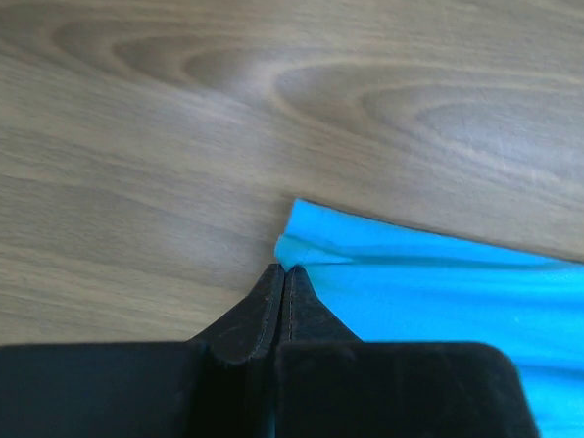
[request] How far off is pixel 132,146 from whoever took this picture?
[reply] 6.2 inches.
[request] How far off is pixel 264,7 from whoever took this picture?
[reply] 5.6 inches.
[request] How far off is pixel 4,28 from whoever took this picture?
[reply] 5.9 inches.
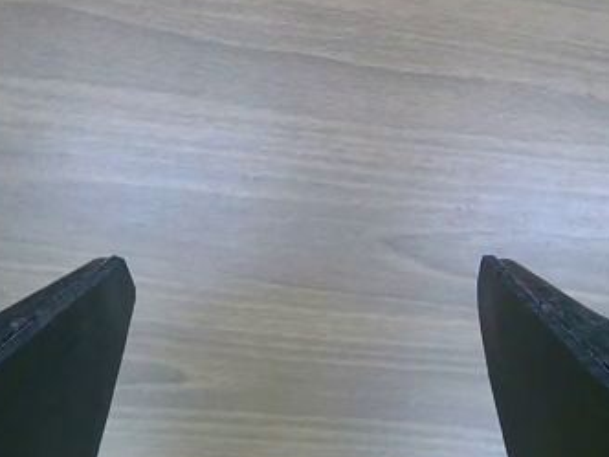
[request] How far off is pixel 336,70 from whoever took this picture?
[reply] 12.6 inches.
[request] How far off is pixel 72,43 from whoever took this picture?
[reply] 12.3 inches.
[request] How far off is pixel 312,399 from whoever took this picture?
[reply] 12.4 inches.
